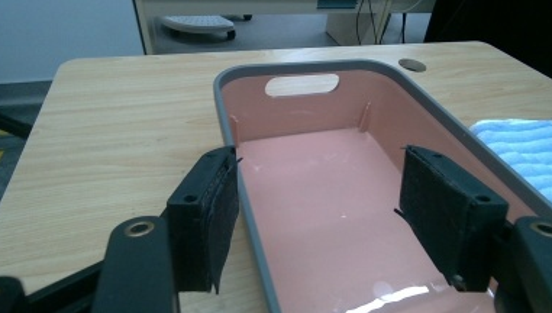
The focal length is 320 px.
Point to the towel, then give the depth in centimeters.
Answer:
(541,154), 35.2 centimeters

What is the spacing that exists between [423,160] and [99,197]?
28.6cm

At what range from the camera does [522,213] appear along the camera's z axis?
0.211 m

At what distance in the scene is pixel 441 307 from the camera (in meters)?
0.231

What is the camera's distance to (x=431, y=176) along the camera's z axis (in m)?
0.084

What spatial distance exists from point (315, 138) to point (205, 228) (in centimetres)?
30.3

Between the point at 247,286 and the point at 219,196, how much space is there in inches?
7.07

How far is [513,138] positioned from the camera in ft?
1.205

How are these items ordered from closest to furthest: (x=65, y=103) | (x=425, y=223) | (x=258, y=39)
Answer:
(x=425, y=223) < (x=65, y=103) < (x=258, y=39)

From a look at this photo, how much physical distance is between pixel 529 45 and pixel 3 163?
1.889m

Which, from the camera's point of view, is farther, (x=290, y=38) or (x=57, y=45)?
(x=290, y=38)

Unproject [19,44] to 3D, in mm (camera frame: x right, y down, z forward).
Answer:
(-963, -423, 1202)

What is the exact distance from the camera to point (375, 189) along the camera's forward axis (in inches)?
12.40

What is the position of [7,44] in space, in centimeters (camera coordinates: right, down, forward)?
(-99.5, -41.8, 119.2)

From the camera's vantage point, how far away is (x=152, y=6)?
4.214ft

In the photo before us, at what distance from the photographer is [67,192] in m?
0.291

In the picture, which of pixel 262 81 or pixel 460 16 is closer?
pixel 262 81

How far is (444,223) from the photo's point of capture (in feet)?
0.256
